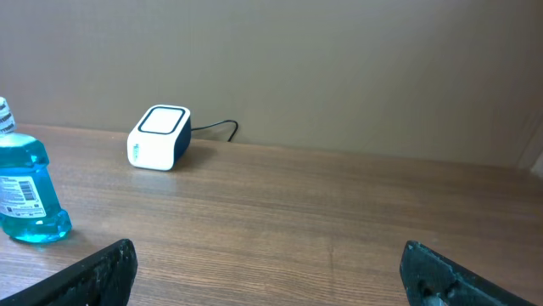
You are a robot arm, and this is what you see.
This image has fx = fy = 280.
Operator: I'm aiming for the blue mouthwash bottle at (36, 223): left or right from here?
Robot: Left.
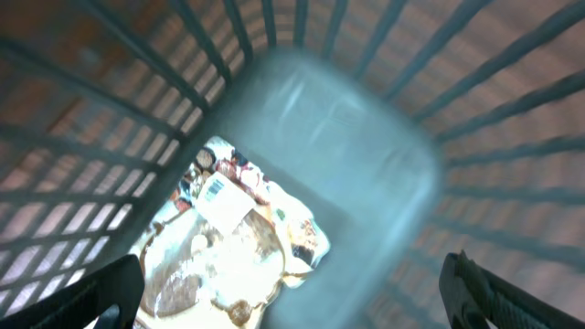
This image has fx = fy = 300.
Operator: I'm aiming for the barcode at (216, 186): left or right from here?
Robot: Left.
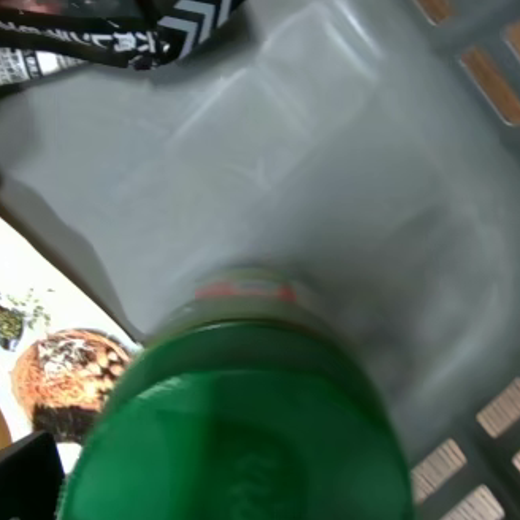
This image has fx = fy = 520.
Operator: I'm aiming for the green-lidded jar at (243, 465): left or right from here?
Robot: Left.
